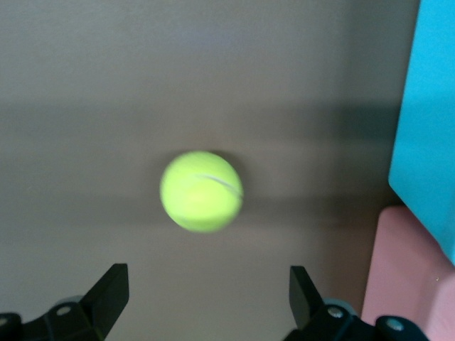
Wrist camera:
Operator: Which side of the frame should the arm head for if it wants to touch the pink bin at (x=405, y=285): right or left?
1) left
2) right
Robot: 2) right
Operator: If the blue bin at (x=430, y=128) were slid sideways to the farther side edge of the photo, which edge would it reach, right or left?
1) right
2) left
Robot: 2) left
